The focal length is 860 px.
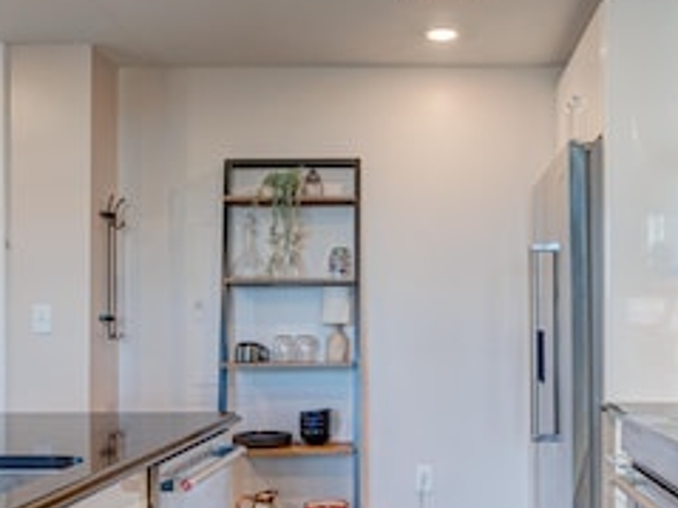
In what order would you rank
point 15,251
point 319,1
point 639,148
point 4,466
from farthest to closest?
point 15,251
point 319,1
point 639,148
point 4,466

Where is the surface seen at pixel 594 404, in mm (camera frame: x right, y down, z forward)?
(871, 512, 2807)

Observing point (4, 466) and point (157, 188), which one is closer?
point (4, 466)

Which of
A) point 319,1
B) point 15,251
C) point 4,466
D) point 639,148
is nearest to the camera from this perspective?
point 4,466

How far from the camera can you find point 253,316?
4073 mm

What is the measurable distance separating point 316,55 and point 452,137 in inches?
28.1

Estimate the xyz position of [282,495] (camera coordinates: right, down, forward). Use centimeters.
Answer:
(-25, 112, 393)

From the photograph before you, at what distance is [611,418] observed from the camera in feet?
8.69

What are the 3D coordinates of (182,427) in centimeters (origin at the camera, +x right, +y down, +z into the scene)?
(-40, 46, 229)

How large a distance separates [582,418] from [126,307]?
7.43ft

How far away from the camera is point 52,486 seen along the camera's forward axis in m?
1.42

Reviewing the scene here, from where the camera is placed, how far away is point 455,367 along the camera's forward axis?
3.95m

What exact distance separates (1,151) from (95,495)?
2.70 m

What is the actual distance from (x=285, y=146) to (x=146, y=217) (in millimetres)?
732

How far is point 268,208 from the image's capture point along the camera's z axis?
4.02 metres

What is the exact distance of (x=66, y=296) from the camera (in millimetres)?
3870

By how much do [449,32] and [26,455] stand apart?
2.46 m

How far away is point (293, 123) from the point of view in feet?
13.6

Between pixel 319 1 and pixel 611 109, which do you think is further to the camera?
pixel 319 1

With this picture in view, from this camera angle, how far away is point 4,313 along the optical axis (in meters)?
3.89

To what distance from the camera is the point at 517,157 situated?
4.00 meters

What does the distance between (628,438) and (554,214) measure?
3.48 feet
